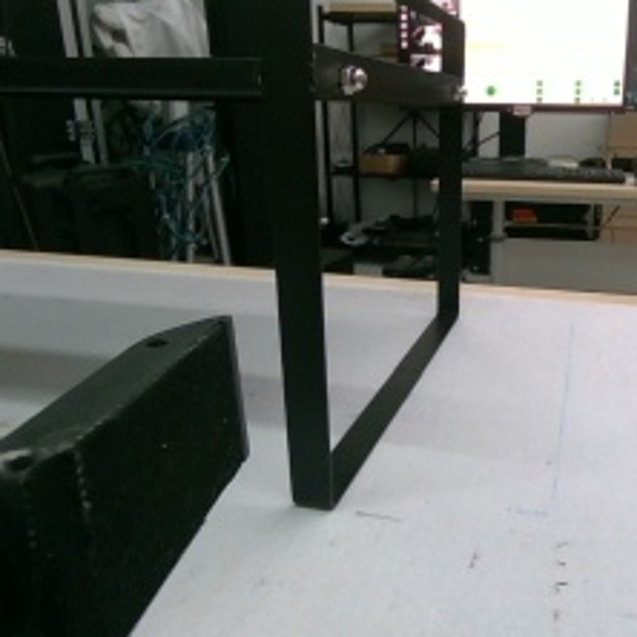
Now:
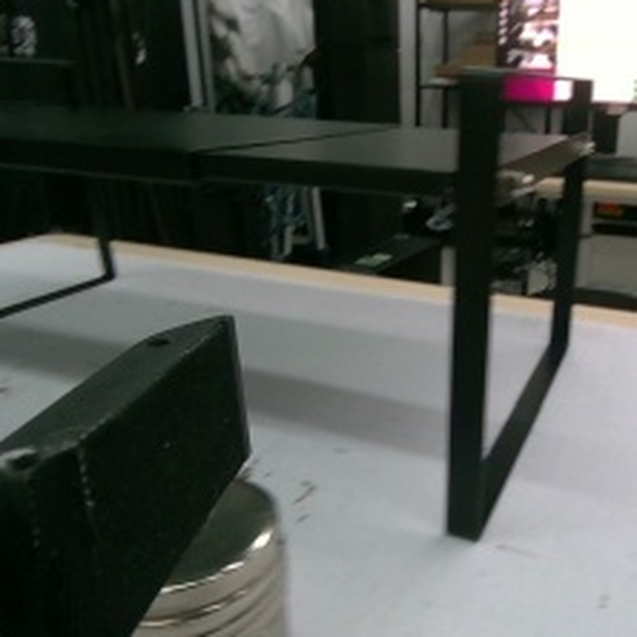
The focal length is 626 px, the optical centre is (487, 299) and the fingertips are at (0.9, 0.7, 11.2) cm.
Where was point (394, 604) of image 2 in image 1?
[217, 586]
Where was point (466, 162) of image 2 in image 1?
[273, 37]
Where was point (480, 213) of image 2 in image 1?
[295, 107]
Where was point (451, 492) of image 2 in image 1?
[292, 461]
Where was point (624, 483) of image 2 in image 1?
[507, 439]
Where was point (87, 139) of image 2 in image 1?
out of view
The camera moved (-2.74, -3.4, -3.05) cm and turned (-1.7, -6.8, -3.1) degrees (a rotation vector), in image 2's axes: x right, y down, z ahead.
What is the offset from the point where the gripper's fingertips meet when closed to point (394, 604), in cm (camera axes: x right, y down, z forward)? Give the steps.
Same point in image 1: (217, 586)
Lens distortion: small
Without the rotation = (217, 586) rotated by (1.7, 6.8, 3.1) degrees = (290, 540)
Disparity in x = 290 − 394 = -104 px
Pixels from centre = 290 − 487 = -197 px
Depth = (focal length × move right − pixels from centre × move ahead) / disparity = (626 × (-2.74) − (-197) × (-3.05)) / (-104) = (-1715.24 − 600.85) / (-104) = -2316.09 / (-104) = 22.3 cm
Right of the camera = (x − centre x) × depth / focal length = (394 − 487) × 22.3 / 626 = -3.3 cm
Down from the camera = (y − centre y) × depth / focal length = (604 − 299) × 22.3 / 626 = 10.9 cm
Offset = (right, down, depth) − fingertips = (-3.3, 10.9, 22.3) − (0.9, 0.7, 11.2) = (-4.2, 10.2, 11.1) cm
If I closed now, would that point be between the fingertips? no
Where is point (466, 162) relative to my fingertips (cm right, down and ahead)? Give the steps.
Same point in image 1: (273, 37)
Lens distortion: small
Without the rotation = (273, 37) rotated by (1.7, 6.8, 3.1) degrees = (365, 14)
Disparity in y = 14 − 162 = -148 px
Pixels from centre = 14 − 299 = -285 px
Depth = (focal length × move down − pixels from centre × move ahead) / disparity = (626 × (-3.4) − (-285) × (-3.05)) / (-148) = (-2128.4 − 869.25) / (-148) = -2997.65 / (-148) = 20.3 cm
Right of the camera = (x − centre x) × depth / focal length = (466 − 487) × 20.3 / 626 = -0.7 cm
Down from the camera = (y − centre y) × depth / focal length = (162 − 299) × 20.3 / 626 = -4.4 cm
Offset = (right, down, depth) − fingertips = (-0.7, -4.4, 20.3) − (0.9, 0.7, 11.2) = (-1.6, -5.1, 9.1) cm
If I closed now, would that point be between the fingertips? no
